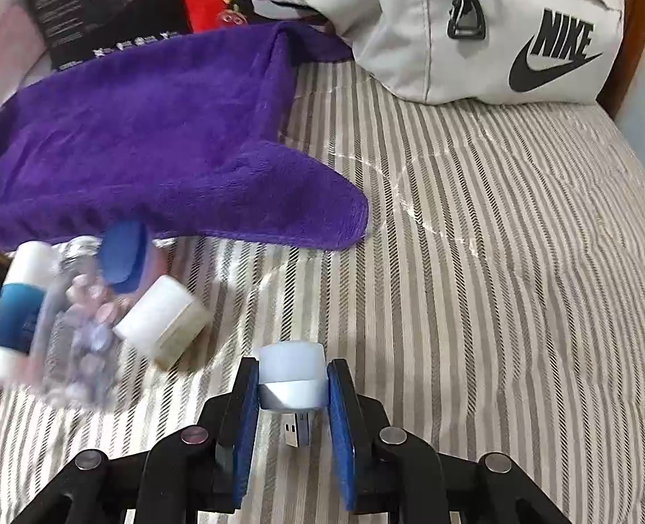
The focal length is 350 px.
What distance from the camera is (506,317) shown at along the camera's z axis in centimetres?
14.8

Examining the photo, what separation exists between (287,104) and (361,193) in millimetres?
103

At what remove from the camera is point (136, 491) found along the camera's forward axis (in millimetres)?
57

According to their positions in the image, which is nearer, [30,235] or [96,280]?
[96,280]

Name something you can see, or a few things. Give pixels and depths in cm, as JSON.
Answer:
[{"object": "small white USB night light", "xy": [290, 375], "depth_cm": 10.1}]

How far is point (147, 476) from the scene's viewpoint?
56 mm

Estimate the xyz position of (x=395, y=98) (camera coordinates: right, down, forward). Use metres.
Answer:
(0.058, -0.126, 0.244)

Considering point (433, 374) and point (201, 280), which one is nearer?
point (433, 374)

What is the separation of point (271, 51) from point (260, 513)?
29.6cm

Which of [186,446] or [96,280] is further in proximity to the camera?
[96,280]

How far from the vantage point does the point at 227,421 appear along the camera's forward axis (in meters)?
0.080

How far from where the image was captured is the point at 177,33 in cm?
31.0

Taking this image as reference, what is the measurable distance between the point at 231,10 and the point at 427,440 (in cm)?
38.2

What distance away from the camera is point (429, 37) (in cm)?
18.4

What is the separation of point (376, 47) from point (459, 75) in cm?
6.2

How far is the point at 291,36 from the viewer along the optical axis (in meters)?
0.243

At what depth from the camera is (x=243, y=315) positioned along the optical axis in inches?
5.88

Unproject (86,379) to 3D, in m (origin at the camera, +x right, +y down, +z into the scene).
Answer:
(-0.099, 0.049, 0.116)
